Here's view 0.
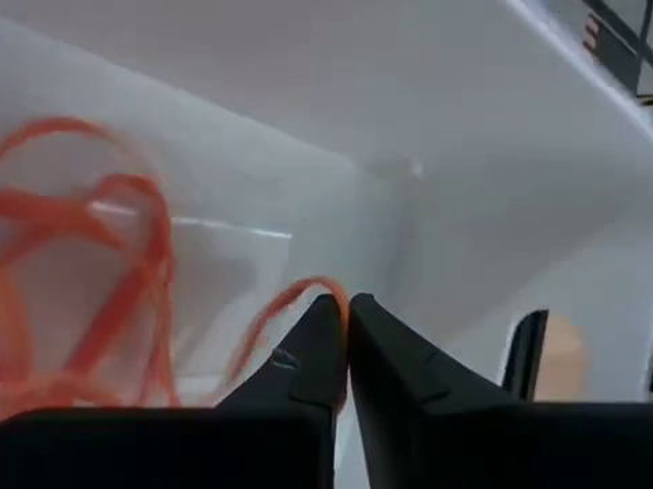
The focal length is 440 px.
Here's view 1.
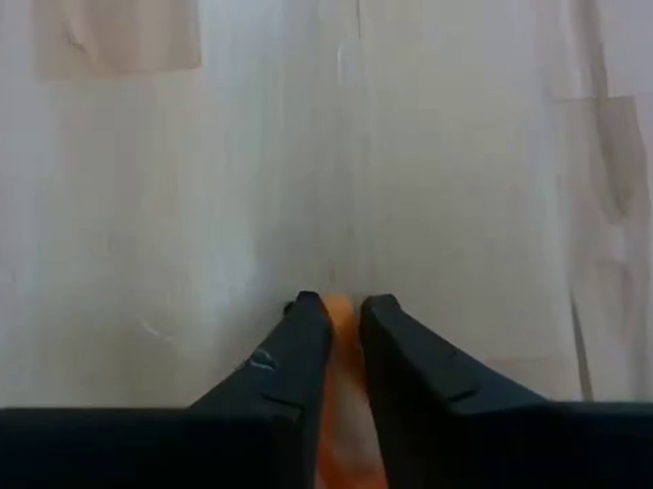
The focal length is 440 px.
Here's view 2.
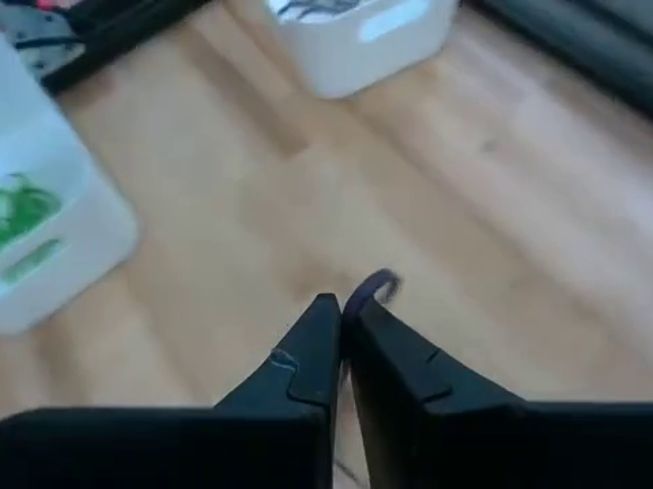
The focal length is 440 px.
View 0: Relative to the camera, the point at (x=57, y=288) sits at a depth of 9.5 centimetres.
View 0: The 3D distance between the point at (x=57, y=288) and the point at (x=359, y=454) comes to 11.4 centimetres.
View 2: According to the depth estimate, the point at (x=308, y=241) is 30.5 centimetres from the camera.
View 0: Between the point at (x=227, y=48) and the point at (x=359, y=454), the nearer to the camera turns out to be the point at (x=227, y=48).
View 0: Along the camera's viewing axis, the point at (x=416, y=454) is 6.2 centimetres out.
